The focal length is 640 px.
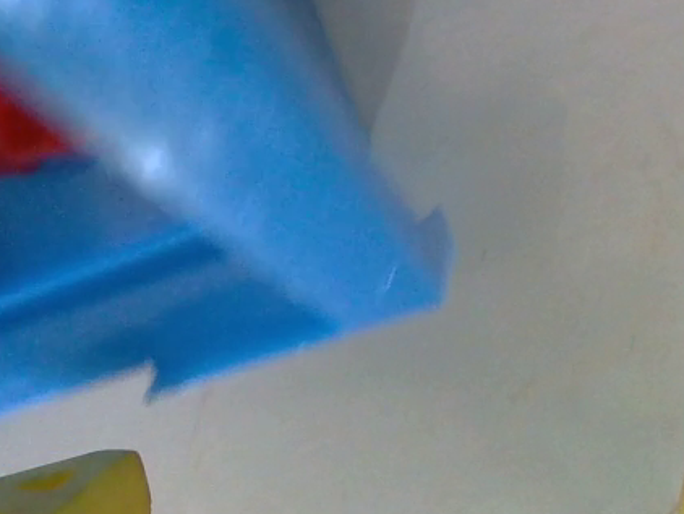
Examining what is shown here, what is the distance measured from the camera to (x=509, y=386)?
0.130m

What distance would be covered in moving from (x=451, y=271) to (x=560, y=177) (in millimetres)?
28

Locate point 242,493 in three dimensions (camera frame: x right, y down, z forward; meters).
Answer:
(-0.022, 0.054, 0.147)

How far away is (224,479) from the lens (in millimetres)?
147

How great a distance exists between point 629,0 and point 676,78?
1.7 centimetres

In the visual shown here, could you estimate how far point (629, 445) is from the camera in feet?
0.414

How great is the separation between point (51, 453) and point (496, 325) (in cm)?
10.8

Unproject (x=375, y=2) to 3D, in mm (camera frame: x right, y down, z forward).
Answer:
(7, -49, 123)

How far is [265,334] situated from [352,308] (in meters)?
0.018

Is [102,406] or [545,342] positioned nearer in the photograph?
[545,342]

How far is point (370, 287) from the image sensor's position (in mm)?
64

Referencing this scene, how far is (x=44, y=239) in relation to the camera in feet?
0.430

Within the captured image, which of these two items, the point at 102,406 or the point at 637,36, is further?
the point at 102,406

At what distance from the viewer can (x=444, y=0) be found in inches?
4.73

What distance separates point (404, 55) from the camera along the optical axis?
0.123m

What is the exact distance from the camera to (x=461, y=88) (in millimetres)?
122

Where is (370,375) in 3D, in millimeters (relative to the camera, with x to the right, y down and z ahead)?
(6, 25, 136)

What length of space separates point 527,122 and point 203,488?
0.108 metres

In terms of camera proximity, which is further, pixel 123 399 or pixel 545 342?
pixel 123 399

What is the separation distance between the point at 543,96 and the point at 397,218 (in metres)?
0.072

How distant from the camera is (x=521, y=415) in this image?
13.0 centimetres
